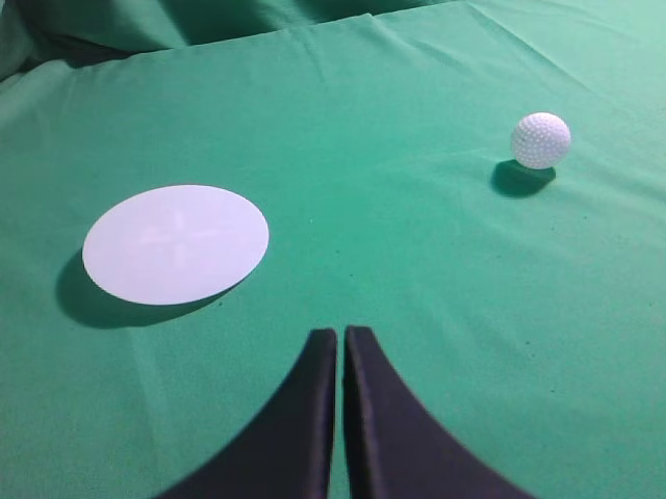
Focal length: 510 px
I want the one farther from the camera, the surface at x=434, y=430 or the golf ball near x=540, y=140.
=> golf ball near x=540, y=140
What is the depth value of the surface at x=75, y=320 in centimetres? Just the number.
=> 30.6
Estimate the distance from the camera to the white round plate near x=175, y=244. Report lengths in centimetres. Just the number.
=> 34.0
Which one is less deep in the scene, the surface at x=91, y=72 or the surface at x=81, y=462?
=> surface at x=81, y=462
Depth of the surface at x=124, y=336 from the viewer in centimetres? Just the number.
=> 29.4
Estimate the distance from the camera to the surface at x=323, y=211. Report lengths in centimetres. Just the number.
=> 36.4
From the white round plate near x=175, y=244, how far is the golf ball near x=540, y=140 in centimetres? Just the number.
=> 25.7
